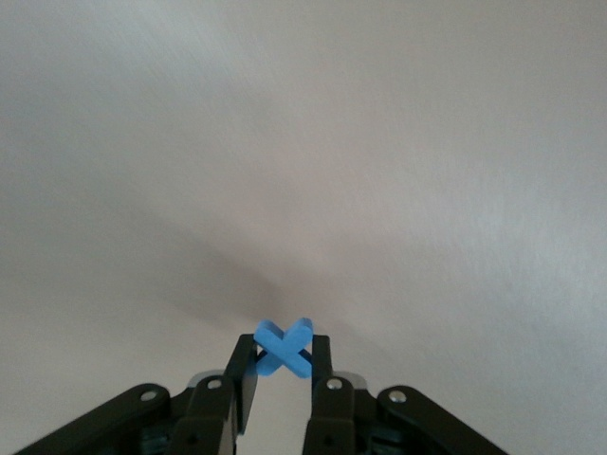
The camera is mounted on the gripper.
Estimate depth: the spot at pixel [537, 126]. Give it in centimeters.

~16.9 centimeters

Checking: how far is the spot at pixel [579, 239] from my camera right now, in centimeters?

~17.8 centimeters

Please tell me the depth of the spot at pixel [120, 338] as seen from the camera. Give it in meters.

~0.194 meters

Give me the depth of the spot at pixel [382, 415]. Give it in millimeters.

~108 millimeters

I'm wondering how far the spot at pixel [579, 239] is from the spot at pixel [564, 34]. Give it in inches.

~3.7 inches

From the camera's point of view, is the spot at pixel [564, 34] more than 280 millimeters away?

no

